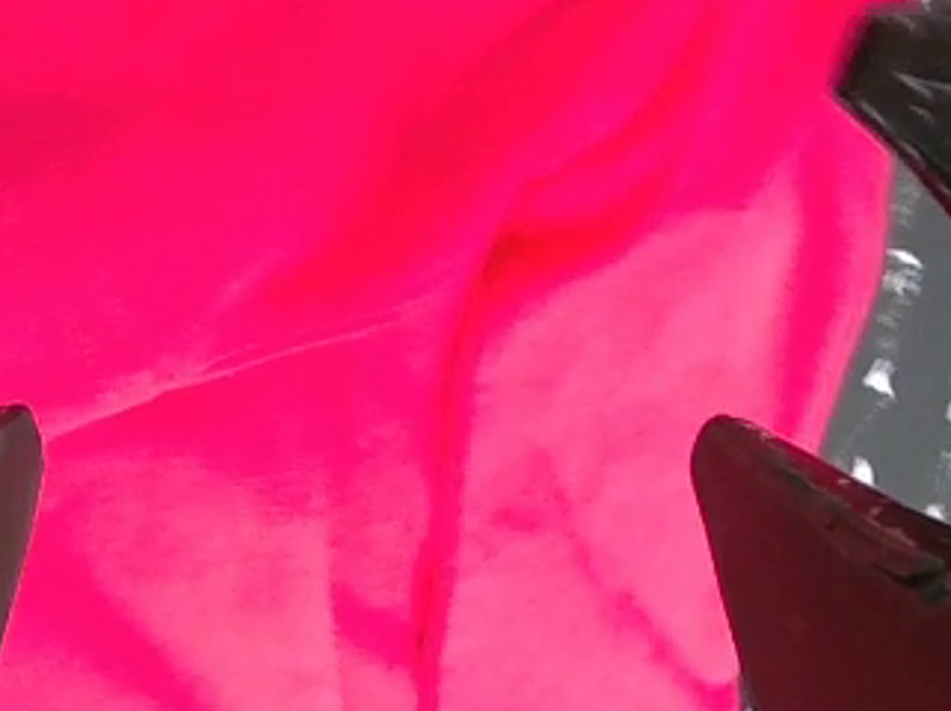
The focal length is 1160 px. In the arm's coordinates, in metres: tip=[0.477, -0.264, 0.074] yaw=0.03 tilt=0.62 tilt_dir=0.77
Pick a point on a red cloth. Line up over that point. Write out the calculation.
Red cloth: pixel (241, 16)
Going straight down, the gripper lands at: (235, 292)
Error right in the image ≈ 0.003 m
Error up in the image ≈ 0.044 m
Image right, in the arm's axes = (cos(yaw), sin(yaw)) = (cos(0.03), sin(0.03)) = (1.000, 0.030)
Image up, in the arm's axes = (-sin(yaw), cos(yaw)) = (-0.030, 1.000)
Move = error right · image right + error up · image up = 0.003 · (1.000, 0.030) + 0.044 · (-0.030, 1.000) = (0.002, 0.044) m
Goal = tip + move = (0.477, -0.264) + (0.002, 0.044) = (0.479, -0.220) m
Distance to move = √(0.002² + 0.044²) = 0.044 m
Lined up to begin with (within 0.02 m)? 0.044 ≥ 0.02, so no
